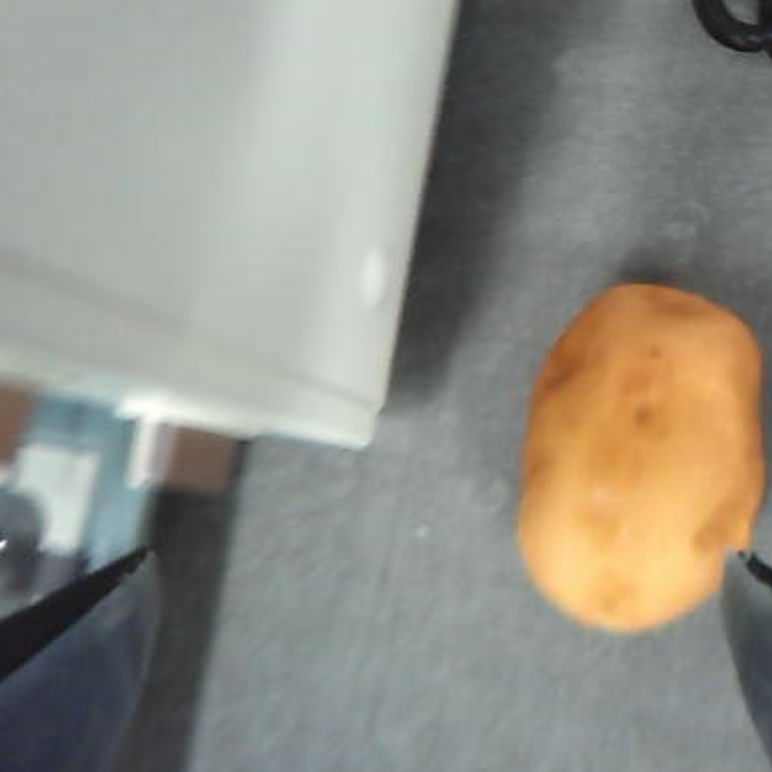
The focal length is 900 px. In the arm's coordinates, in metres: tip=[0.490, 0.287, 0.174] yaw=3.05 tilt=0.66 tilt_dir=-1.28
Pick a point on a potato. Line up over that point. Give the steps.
Potato: at (643, 457)
Where the gripper would land: (563, 588)
Gap right in the picture: about 0.022 m
Gap up in the picture: about 0.032 m
Picture right, in the arm's axes = (cos(yaw), sin(yaw)) = (cos(3.05), sin(3.05)) = (-0.996, 0.091)
Picture up, in the arm's axes = (-sin(yaw), cos(yaw)) = (-0.091, -0.996)
Move = gap right * picture right + gap up * picture up = 0.022 * (-0.996, 0.091) + 0.032 * (-0.091, -0.996) = (-0.025, -0.030) m
Goal = tip + move = (0.490, 0.287) + (-0.025, -0.030) = (0.465, 0.257) m
Length of the move = sqrt((-0.025)^2 + (-0.030)^2) = 0.039 m
Lined up to begin with (within 0.02 m)? 0.039 >= 0.02, so no
